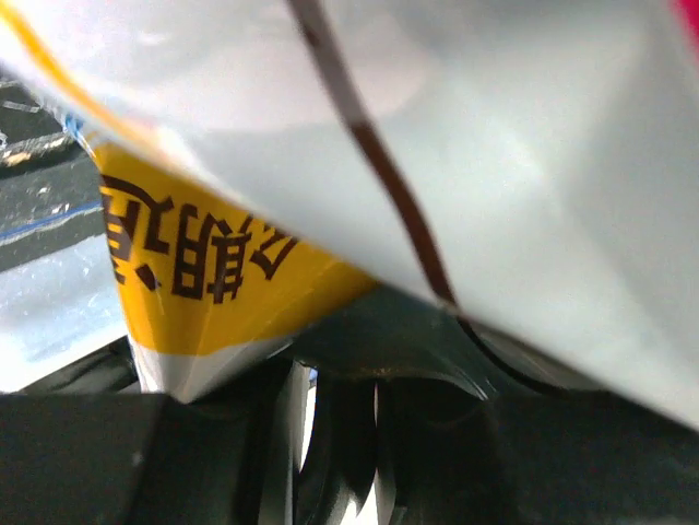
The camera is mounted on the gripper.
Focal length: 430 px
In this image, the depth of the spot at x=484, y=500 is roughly 0.030 metres.
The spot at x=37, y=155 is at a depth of 0.265 metres.
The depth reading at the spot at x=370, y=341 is 0.085 metres.
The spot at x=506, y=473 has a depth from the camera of 0.031 metres.
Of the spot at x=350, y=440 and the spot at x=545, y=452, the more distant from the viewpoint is the spot at x=350, y=440.
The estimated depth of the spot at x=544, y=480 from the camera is 0.030 metres.
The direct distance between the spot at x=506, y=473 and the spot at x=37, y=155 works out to 0.321 metres.
